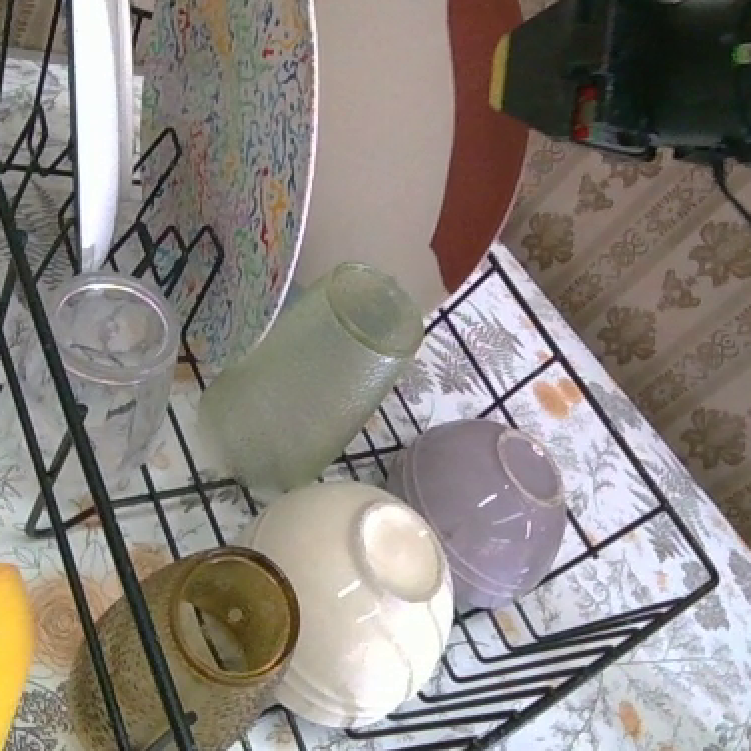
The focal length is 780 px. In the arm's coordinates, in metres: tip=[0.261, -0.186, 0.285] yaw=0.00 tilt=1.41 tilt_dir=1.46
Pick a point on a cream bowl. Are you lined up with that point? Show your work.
Cream bowl: pixel (354, 598)
Spot straight below the gripper: below the picture
Offset right in the picture ≈ 0.100 m
Offset up in the picture ≈ 0.134 m
Picture right, in the arm's axes = (cos(yaw), sin(yaw)) = (cos(0.00), sin(0.00)) = (1.000, 0.000)
Picture up, in the arm's axes = (-sin(yaw), cos(yaw)) = (0.000, 1.000)
Move = offset right · picture right + offset up · picture up = 0.100 · (1.000, 0.000) + 0.134 · (0.000, 1.000) = (0.100, 0.134) m
Goal = tip + move = (0.261, -0.186) + (0.100, 0.134) = (0.361, -0.052) m
Distance to move = √(0.100² + 0.134²) = 0.167 m
Lined up (within 0.02 m)? 0.167 ≥ 0.02, so no
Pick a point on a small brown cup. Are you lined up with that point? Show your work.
Small brown cup: pixel (204, 628)
Spot straight below the gripper: below the picture
Offset right in the picture ≈ 0.033 m
Offset up in the picture ≈ 0.091 m
Picture right, in the arm's axes = (cos(yaw), sin(yaw)) = (cos(0.00), sin(0.00)) = (1.000, 0.000)
Picture up, in the arm's axes = (-sin(yaw), cos(yaw)) = (0.000, 1.000)
Move = offset right · picture right + offset up · picture up = 0.033 · (1.000, 0.000) + 0.091 · (0.000, 1.000) = (0.033, 0.091) m
Goal = tip + move = (0.261, -0.186) + (0.033, 0.091) = (0.294, -0.095) m
Distance to move = √(0.033² + 0.091²) = 0.097 m
Lined up (within 0.02 m)? 0.097 ≥ 0.02, so no
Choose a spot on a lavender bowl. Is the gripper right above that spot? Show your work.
Lavender bowl: pixel (484, 508)
Spot straight below the gripper: below the picture
Offset right in the picture ≈ 0.181 m
Offset up in the picture ≈ 0.218 m
Picture right, in the arm's axes = (cos(yaw), sin(yaw)) = (cos(0.00), sin(0.00)) = (1.000, 0.000)
Picture up, in the arm's axes = (-sin(yaw), cos(yaw)) = (0.000, 1.000)
Move = offset right · picture right + offset up · picture up = 0.181 · (1.000, 0.000) + 0.218 · (0.000, 1.000) = (0.181, 0.218) m
Goal = tip + move = (0.261, -0.186) + (0.181, 0.218) = (0.442, 0.032) m
Distance to move = √(0.181² + 0.218²) = 0.283 m
Lined up (within 0.02 m)? 0.283 ≥ 0.02, so no
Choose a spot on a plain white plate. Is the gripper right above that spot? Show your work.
Plain white plate: pixel (94, 48)
Spot straight below the gripper: below the picture
Offset right in the picture ≈ -0.090 m
Offset up in the picture ≈ 0.248 m
Picture right, in the arm's axes = (cos(yaw), sin(yaw)) = (cos(0.00), sin(0.00)) = (1.000, 0.000)
Picture up, in the arm's axes = (-sin(yaw), cos(yaw)) = (0.000, 1.000)
Move = offset right · picture right + offset up · picture up = -0.090 · (1.000, 0.000) + 0.248 · (0.000, 1.000) = (-0.090, 0.248) m
Goal = tip + move = (0.261, -0.186) + (-0.090, 0.248) = (0.171, 0.062) m
Distance to move = √((-0.090)² + 0.248²) = 0.264 m
Lined up (within 0.02 m)? 0.264 ≥ 0.02, so no
